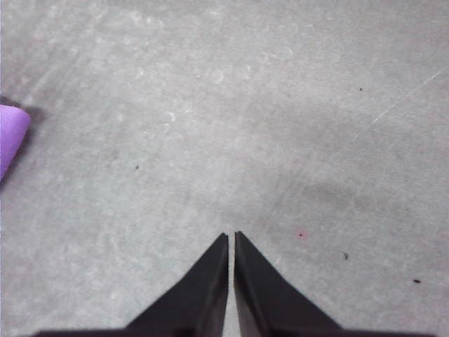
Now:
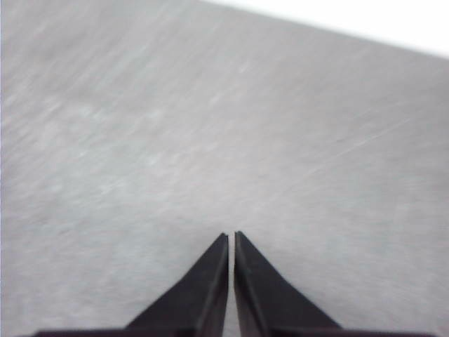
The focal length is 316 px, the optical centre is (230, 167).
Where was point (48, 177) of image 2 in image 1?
[109, 104]
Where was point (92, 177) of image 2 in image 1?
[156, 102]
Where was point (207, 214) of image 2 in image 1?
[290, 143]
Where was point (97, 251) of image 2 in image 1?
[172, 189]
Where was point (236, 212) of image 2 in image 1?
[326, 140]
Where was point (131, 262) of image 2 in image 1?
[209, 202]
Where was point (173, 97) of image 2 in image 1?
out of view
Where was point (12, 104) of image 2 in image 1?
[57, 14]
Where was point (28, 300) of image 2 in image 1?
[113, 240]
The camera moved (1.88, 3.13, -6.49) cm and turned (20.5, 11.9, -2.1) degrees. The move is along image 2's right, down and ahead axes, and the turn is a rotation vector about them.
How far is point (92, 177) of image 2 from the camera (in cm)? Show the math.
Same point in image 1: (156, 102)
Lens distortion: small
Without the rotation = (156, 102) rotated by (-20.5, -11.9, 2.1) degrees = (83, 212)
Shift in y = 212 - 177 = 35 px
Pixels from centre = 212 - 167 = 45 px
Depth = (focal length * move down - pixels from centre * move ahead) / shift = (316 * 3.13 - 45 * (-6.49)) / 35 = (989.08 - (-292.05)) / 35 = 1281.13 / 35 = 36.6 cm
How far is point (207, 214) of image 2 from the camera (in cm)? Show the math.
Same point in image 1: (290, 143)
Lens distortion: small
Without the rotation = (290, 143) rotated by (-20.5, -11.9, 2.1) degrees = (223, 259)
Shift in y = 259 - 214 = 45 px
Pixels from centre = 259 - 167 = 92 px
Depth = (focal length * move down - pixels from centre * move ahead) / shift = (316 * 3.13 - 92 * (-6.49)) / 45 = (989.08 - (-597.08)) / 45 = 1586.16 / 45 = 35.2 cm
